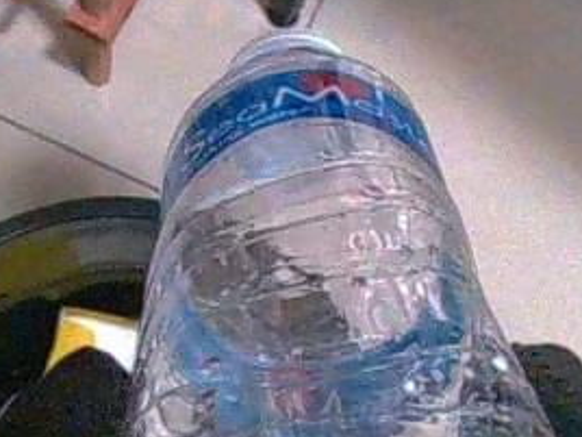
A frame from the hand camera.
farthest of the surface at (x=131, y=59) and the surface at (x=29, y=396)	The surface at (x=131, y=59)
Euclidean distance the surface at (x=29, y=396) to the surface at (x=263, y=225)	36 mm
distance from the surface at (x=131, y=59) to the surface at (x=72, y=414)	614 mm
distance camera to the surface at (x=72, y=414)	79 mm
